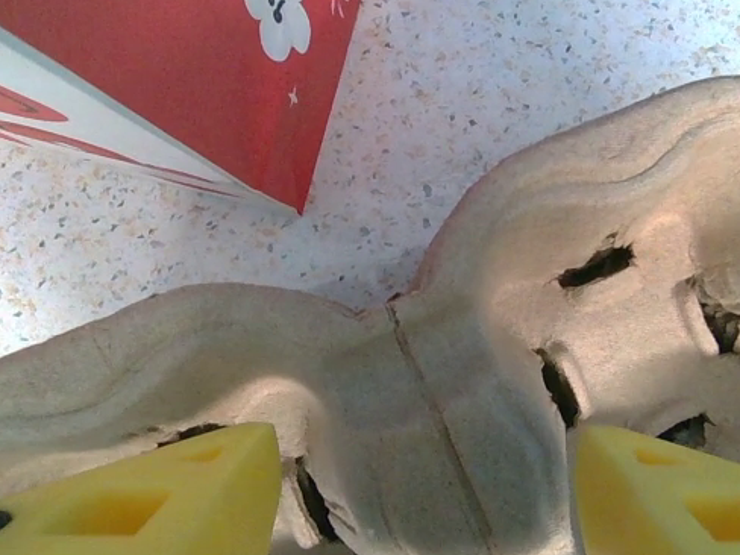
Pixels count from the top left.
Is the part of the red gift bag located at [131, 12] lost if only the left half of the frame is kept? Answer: no
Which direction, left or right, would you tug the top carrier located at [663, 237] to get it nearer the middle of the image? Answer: left
